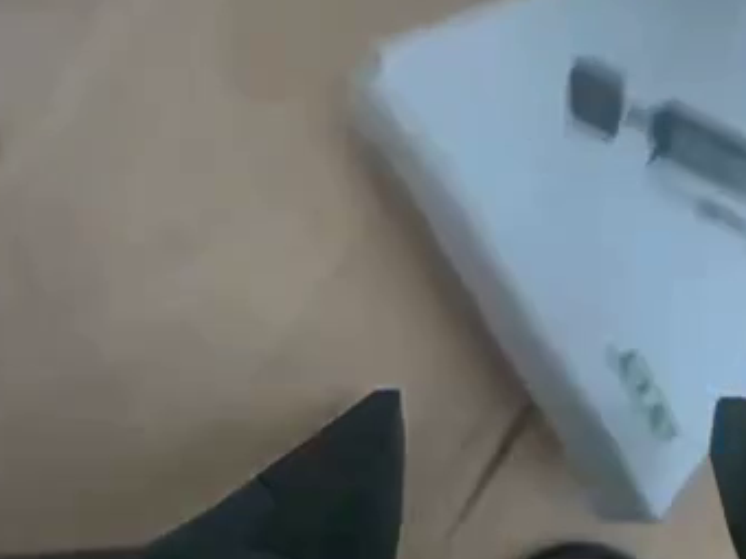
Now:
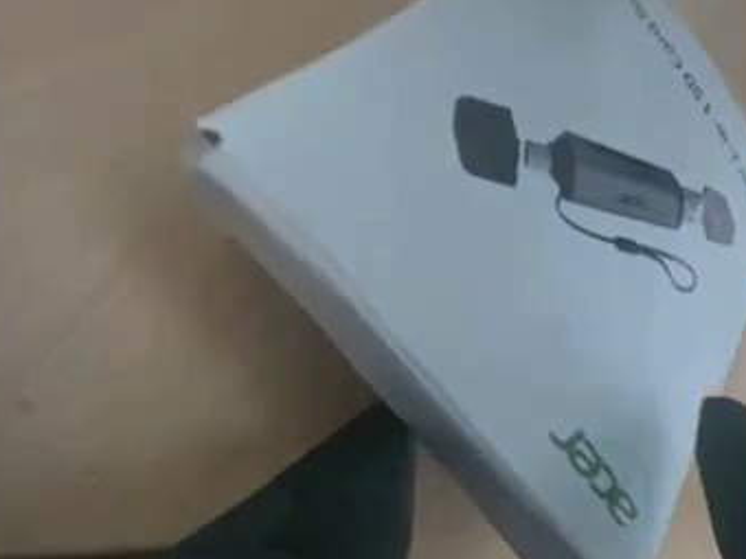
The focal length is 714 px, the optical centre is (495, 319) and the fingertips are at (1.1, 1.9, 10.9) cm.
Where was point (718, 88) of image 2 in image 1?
out of view
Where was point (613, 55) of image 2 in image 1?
[738, 46]
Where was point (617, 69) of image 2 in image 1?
[739, 57]
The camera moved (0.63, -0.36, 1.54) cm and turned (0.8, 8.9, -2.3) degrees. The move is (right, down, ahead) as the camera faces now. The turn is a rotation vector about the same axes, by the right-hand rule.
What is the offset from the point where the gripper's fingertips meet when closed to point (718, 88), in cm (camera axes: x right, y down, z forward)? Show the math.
Match in image 1: out of view, so can't triangulate
Estimated depth ≈ 15.9 cm
Right of the camera = (x - centre x) * depth / focal length = (718 - 495) * 15.9 / 714 = 5.0 cm
Down from the camera = (y - centre y) * depth / focal length = (88 - 319) * 15.9 / 714 = -5.1 cm
From the fingertips = (right, down, depth) - fingertips = (5.0, -5.1, 15.9) - (1.1, 1.9, 10.9) = (3.9, -7.0, 5.0) cm
Between the fingers? no
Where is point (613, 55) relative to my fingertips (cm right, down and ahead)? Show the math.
Match in image 1: (738, 46)
Lens distortion: small, but the point shifts too little to triangulate reliably
Estimated depth ≈ 13.3 cm
Right of the camera = (x - centre x) * depth / focal length = (613 - 495) * 13.3 / 714 = 2.2 cm
Down from the camera = (y - centre y) * depth / focal length = (55 - 319) * 13.3 / 714 = -4.9 cm
From the fingertips = (right, down, depth) - fingertips = (2.2, -4.9, 13.3) - (1.1, 1.9, 10.9) = (1.1, -6.8, 2.4) cm
Between the fingers? no
